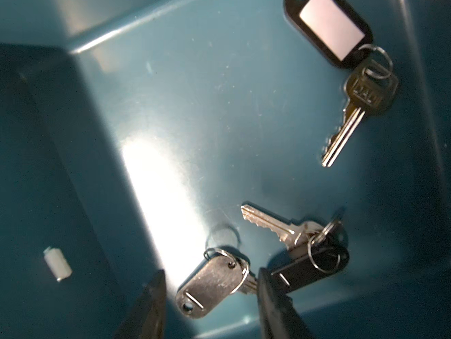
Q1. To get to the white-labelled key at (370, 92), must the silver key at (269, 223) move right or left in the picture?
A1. right

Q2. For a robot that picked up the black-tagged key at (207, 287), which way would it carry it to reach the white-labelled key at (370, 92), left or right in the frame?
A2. right

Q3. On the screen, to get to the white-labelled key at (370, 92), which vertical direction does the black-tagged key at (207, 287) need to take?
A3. up

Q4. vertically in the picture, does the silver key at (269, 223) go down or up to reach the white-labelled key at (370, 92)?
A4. up

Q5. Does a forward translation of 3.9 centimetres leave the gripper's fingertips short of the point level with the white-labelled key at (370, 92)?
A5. yes

